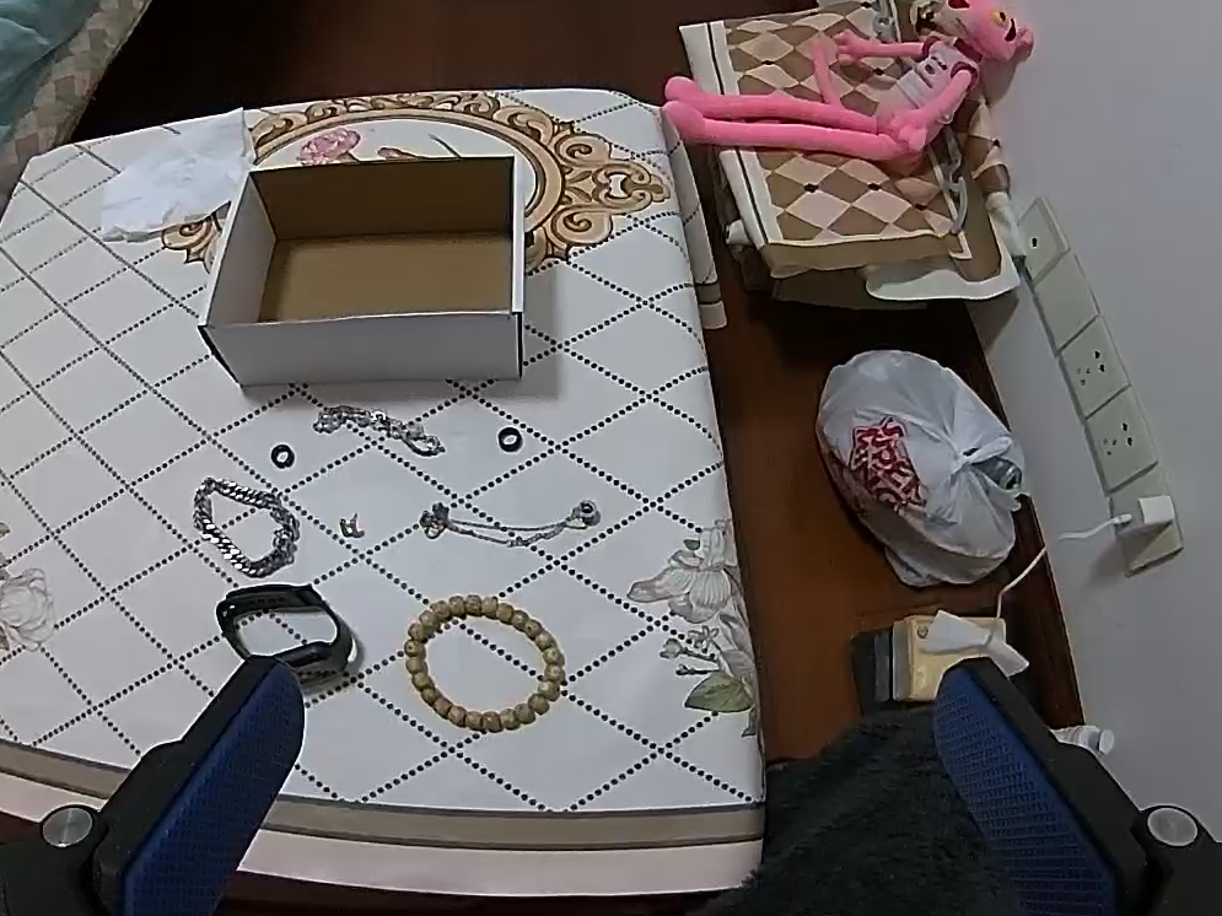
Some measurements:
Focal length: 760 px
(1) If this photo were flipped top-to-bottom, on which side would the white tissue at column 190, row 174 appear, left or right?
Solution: left
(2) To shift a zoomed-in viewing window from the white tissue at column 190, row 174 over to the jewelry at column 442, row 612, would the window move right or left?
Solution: right
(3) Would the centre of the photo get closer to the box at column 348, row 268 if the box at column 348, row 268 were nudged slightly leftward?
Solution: no
